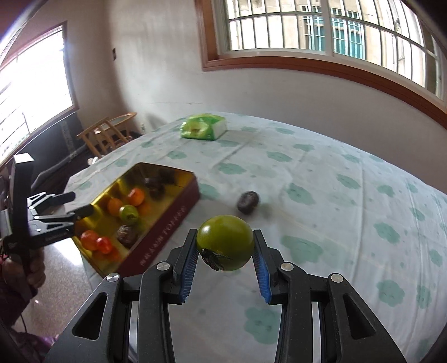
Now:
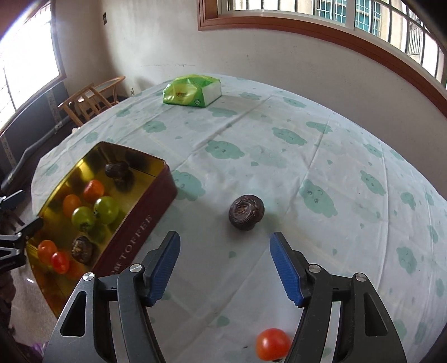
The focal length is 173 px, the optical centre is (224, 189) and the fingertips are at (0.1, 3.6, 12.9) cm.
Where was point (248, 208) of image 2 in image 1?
[249, 198]
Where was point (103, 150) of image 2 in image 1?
[141, 169]
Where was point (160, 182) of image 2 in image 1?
[188, 188]
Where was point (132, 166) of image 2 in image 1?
[163, 182]
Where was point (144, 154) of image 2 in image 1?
[176, 170]
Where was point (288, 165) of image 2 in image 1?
[277, 175]
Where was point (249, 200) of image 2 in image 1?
[250, 194]
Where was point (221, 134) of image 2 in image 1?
[229, 159]
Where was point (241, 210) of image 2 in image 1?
[245, 200]
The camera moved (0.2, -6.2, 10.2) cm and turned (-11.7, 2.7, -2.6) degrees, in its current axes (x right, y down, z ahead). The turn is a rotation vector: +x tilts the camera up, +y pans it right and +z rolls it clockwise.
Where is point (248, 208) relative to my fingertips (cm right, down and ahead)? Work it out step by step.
In image 1: (249, 198)
Lens distortion: small
Corrected for the turn = (249, 198) rotated by (11.7, -2.7, 2.6) degrees = (241, 163)
Disparity in y = 163 - 208 = -45 px
Pixels from centre = 163 - 189 = -26 px
Depth = (focal length * move down - pixels from centre * move ahead) / disparity = (173 * (-6.2) - (-26) * 10.2) / (-45) = (-1072.6 - (-265.2)) / (-45) = -807.4 / (-45) = 17.9 cm
Right of the camera = (x - centre x) * depth / focal length = (248 - 224) * 17.9 / 173 = 2.5 cm
Down from the camera = (y - centre y) * depth / focal length = (208 - 189) * 17.9 / 173 = 2.0 cm
Offset = (right, down, depth) - fingertips = (2.5, 2.0, 17.9) - (0.1, 3.6, 12.9) = (2.4, -1.6, 5.0) cm
Between the fingers? no
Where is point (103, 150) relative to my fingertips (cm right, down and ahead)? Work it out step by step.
In image 1: (141, 169)
Lens distortion: too large to triangulate
Estimated depth ~ 24.5 cm
Right of the camera ~ -21.3 cm
Down from the camera ~ -6.8 cm
Offset = (right, down, depth) - fingertips = (-21.3, -6.8, 24.5) - (0.1, 3.6, 12.9) = (-21.4, -10.4, 11.6) cm
Between the fingers? no
